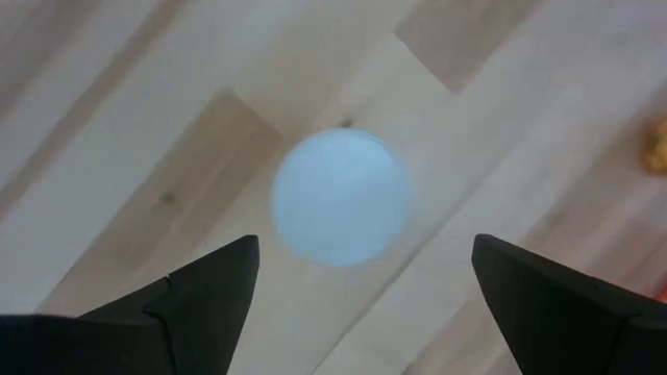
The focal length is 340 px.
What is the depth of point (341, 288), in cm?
18.2
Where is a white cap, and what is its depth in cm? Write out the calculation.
Position in the image: (341, 196)
Endpoints: (342, 128), (342, 266)
Size in pixels = 266 - 128 = 138 px
Physical size ~ 4.4 cm
Distance from the camera = focal length * physical size / size in pixels = 340 * 4.4 / 138 = 10.8 cm
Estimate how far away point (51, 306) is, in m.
0.162
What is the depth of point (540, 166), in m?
0.188
